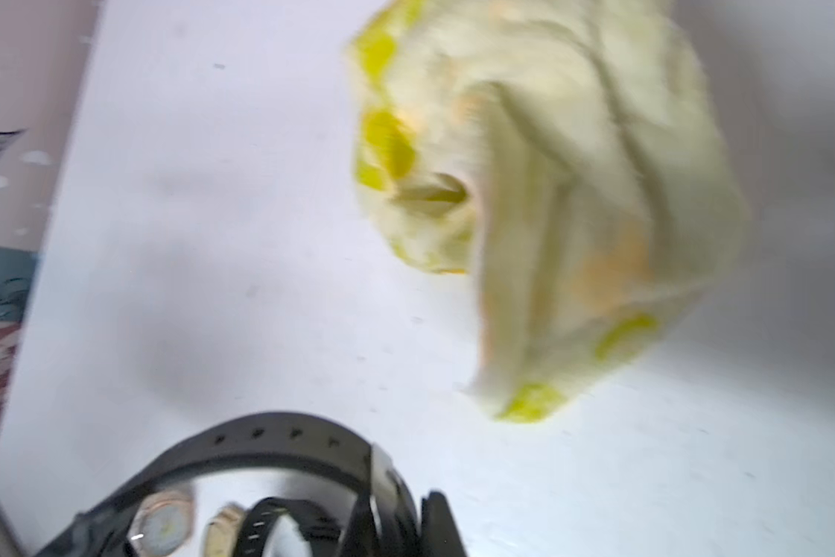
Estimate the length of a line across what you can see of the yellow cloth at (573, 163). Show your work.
Real size ~ 13.7 cm
Edge pixels: (376, 226), (713, 119)
Size in the image = sqrt((713 - 376)**2 + (226 - 119)**2) = 354 px
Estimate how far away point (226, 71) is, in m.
0.410
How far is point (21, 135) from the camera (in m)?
0.639
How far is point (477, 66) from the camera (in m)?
0.173
